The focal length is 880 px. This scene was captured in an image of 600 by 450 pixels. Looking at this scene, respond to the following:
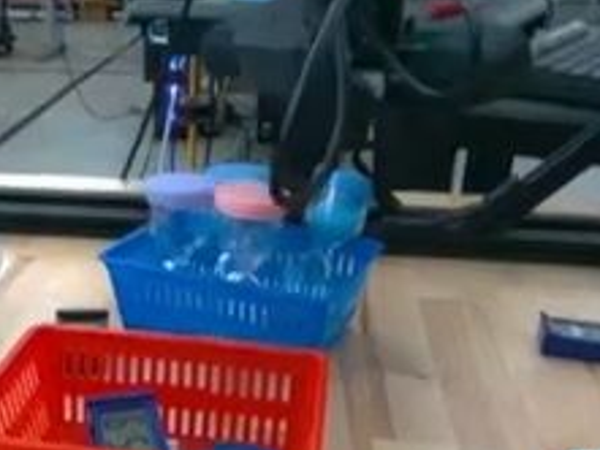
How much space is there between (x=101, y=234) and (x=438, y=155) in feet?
1.50

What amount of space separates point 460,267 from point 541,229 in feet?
0.30

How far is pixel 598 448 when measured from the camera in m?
0.48

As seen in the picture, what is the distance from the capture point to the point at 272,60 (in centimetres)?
48.9

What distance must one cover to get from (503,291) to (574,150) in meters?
0.13

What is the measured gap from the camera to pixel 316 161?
497 mm

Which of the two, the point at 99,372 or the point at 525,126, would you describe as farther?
the point at 525,126

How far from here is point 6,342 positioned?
0.54 m

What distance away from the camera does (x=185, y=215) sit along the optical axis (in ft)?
1.78

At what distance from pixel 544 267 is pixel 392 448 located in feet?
1.03

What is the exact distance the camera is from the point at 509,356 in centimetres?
57.4

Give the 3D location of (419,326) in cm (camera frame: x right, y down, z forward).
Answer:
(7.7, 6.9, 60.9)

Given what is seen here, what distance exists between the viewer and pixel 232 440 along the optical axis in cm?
43.6

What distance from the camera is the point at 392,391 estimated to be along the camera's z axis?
1.704ft

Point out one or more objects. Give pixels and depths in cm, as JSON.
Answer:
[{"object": "blue tray", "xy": [242, 296], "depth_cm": 51.7}]

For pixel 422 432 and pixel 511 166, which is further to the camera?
pixel 511 166

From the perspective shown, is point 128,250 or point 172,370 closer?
point 172,370

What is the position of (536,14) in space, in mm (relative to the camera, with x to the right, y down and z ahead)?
(288, -260, 1223)
